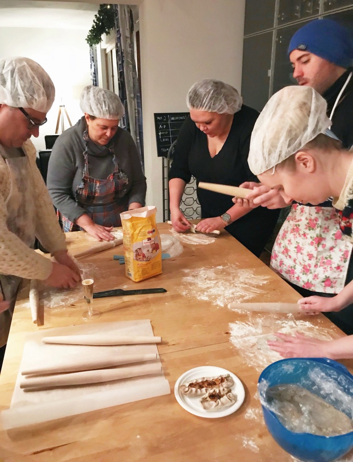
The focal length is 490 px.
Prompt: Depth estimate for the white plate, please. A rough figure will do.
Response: 1.3 metres

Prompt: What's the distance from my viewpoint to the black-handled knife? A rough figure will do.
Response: 1.7 metres

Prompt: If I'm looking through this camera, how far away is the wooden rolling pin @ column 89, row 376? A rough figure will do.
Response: 1.3 metres

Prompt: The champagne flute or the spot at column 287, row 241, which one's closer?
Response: the champagne flute

